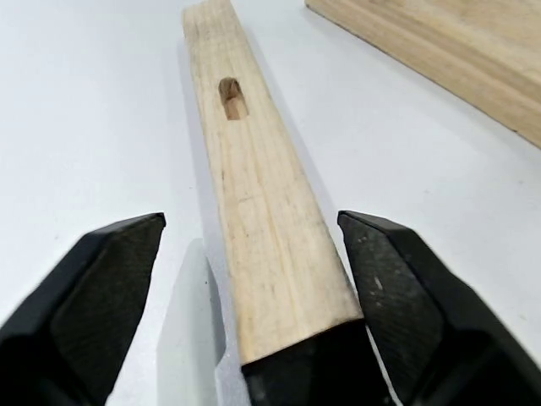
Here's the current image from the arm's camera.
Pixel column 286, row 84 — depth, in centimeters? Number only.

17.3

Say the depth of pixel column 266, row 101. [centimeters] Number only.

12.8

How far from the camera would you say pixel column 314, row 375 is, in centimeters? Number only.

6.4

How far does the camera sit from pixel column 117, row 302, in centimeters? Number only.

6.7

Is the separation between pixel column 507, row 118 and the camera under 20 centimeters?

Yes.

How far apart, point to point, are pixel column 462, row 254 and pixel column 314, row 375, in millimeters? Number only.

81

